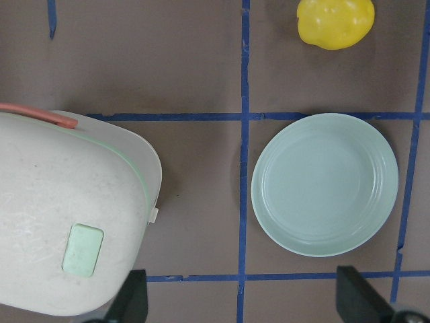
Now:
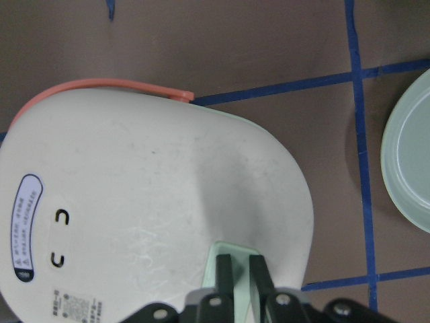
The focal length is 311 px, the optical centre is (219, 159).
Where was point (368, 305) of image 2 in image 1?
[236, 299]
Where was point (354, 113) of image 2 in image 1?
[240, 145]
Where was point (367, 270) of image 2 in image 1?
[238, 270]
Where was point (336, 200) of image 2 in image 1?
[219, 212]
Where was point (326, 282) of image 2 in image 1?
[204, 277]
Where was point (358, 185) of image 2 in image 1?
[237, 202]
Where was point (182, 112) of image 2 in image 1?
[62, 138]
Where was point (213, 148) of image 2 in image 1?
[78, 166]
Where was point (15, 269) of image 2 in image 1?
out of view
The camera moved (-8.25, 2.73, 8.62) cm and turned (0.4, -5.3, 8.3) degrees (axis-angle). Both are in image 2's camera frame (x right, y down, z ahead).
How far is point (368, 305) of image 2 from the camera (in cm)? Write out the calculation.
In image 1: (236, 299)
Lens distortion: small
Without the rotation = (236, 299) rotated by (-0.4, 5.3, -8.3) degrees = (286, 297)
Parallax in x = 286 - 368 = -82 px
Pixels from centre = 286 - 219 = 67 px
Depth = (focal length * move right - pixels from centre * move ahead) / parallax = (311 * (-8.25) - 67 * 8.62) / (-82) = (-2565.75 - 577.54) / (-82) = -3143.29 / (-82) = 38.3 cm
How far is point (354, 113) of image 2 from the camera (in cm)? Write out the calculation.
In image 1: (240, 145)
Lens distortion: small
Without the rotation = (240, 145) rotated by (-0.4, 5.3, -8.3) degrees = (267, 142)
Parallax in x = 267 - 354 = -87 px
Pixels from centre = 267 - 219 = 48 px
Depth = (focal length * move right - pixels from centre * move ahead) / parallax = (311 * (-8.25) - 48 * 8.62) / (-87) = (-2565.75 - 413.76) / (-87) = -2979.51 / (-87) = 34.2 cm
